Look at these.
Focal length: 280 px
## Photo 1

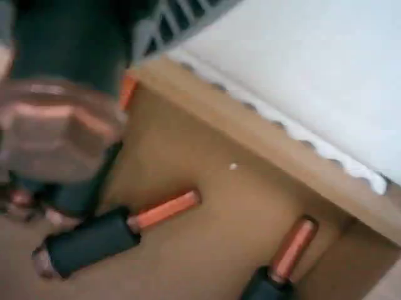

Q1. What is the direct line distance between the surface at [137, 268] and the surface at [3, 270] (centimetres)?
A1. 10.3 centimetres

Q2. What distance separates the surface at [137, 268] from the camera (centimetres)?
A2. 22.2 centimetres

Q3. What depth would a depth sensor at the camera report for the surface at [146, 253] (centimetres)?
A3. 22.3 centimetres

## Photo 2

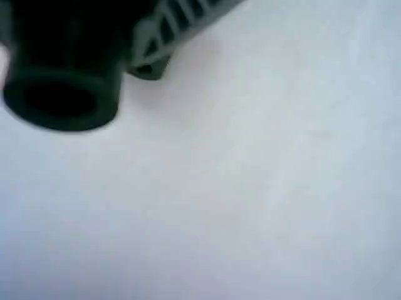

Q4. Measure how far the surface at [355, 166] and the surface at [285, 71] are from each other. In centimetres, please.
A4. 9.1 centimetres

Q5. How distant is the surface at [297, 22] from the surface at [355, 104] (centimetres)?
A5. 7.3 centimetres

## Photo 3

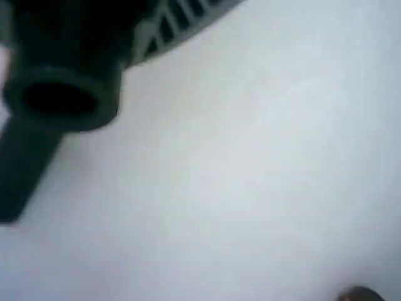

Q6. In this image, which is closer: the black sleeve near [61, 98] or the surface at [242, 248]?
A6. The black sleeve near [61, 98]

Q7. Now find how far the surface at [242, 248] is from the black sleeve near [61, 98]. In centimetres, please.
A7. 16.2 centimetres

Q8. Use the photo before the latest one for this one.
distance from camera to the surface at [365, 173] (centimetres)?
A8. 22.0 centimetres

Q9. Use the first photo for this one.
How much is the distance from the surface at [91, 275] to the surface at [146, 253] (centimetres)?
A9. 4.5 centimetres

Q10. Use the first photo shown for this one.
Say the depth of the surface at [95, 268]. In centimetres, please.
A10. 22.0 centimetres

